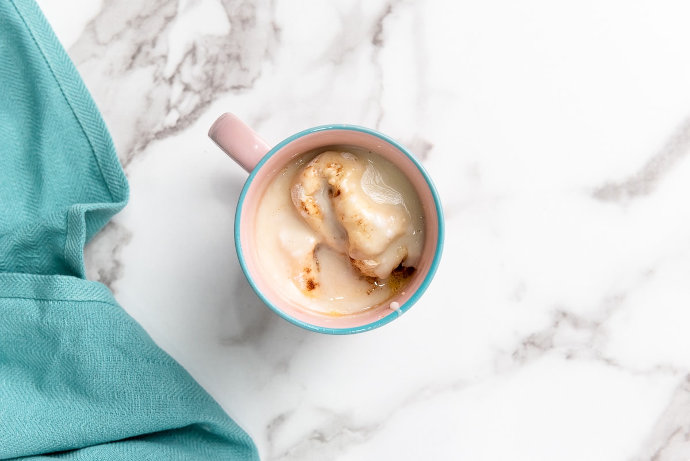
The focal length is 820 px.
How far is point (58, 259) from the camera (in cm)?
40.9
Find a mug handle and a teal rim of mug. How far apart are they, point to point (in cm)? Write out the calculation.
Mug handle: at (238, 141), depth ≈ 35.8 cm
Teal rim of mug: at (373, 323), depth ≈ 35.8 cm
Difference across the image ≈ 9.8 cm
Depth difference = 35.8 − 35.8 = 0.0 cm
Distance = √(difference across the image² + depth difference²) = √(9.8² + 0.0²) = 9.8 cm
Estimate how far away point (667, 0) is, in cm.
41.0
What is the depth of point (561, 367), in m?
0.419
